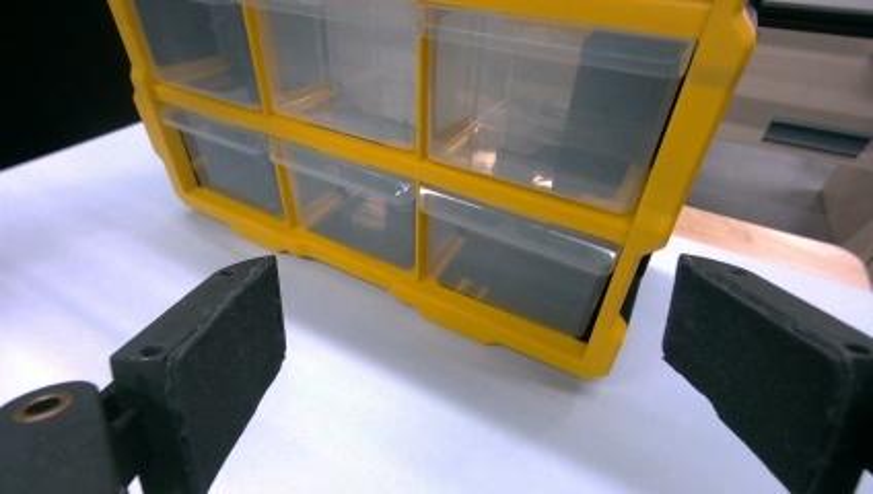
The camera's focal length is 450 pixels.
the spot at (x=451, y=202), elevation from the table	10 cm
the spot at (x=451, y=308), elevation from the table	2 cm
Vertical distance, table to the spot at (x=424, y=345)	0 cm
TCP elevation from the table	16 cm
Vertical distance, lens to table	24 cm
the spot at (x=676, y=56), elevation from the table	20 cm
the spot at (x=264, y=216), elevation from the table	3 cm
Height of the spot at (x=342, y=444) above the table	0 cm
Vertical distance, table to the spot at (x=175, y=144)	7 cm
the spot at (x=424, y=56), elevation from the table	18 cm
